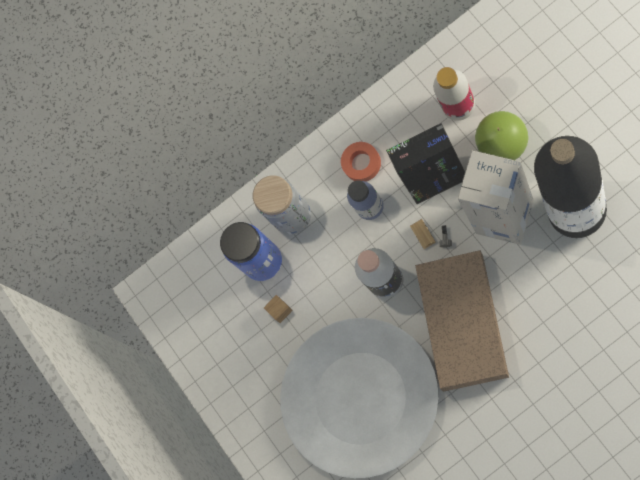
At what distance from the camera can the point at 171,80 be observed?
315.6cm

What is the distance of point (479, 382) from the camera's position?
223.4 cm

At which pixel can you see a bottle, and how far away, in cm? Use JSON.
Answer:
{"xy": [454, 94], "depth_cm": 225.5}

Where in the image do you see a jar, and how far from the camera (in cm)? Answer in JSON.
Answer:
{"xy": [250, 251], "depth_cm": 223.2}

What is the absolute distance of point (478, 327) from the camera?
2.233 m

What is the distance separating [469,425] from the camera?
2237 mm

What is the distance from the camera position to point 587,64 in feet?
7.631

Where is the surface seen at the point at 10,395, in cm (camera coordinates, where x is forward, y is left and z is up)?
(307.2, 62.6, -31.5)

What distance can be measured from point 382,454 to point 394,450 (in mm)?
19

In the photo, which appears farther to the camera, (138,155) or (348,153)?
(138,155)

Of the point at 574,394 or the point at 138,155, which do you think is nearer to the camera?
the point at 574,394

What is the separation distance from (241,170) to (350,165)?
750 mm

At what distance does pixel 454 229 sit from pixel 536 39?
325 mm

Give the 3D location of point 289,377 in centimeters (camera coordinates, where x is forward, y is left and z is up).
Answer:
(229.8, 4.6, -20.8)

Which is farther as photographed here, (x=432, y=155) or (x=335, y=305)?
(x=335, y=305)

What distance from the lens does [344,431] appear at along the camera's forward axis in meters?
2.273

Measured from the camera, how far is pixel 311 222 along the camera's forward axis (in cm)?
236.6

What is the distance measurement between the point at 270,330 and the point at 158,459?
0.851 ft

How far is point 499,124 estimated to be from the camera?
225.9 centimetres
